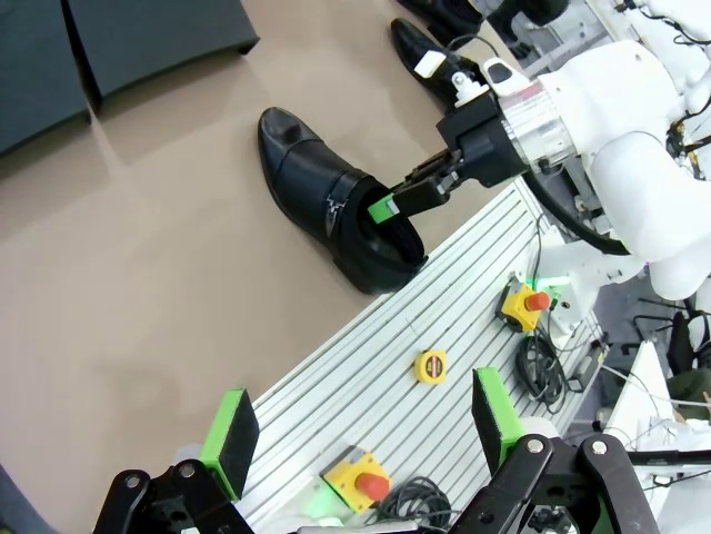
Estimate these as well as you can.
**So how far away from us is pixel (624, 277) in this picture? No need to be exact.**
Approximately 729 millimeters.

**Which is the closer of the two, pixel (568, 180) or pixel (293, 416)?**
Pixel (293, 416).

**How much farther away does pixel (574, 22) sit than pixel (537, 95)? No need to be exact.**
Approximately 2501 millimeters.

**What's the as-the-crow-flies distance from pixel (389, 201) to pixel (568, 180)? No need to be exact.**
Approximately 2593 millimeters.

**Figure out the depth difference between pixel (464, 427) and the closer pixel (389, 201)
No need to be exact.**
Approximately 310 millimeters.

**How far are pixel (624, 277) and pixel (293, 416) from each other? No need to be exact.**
Approximately 709 millimeters.

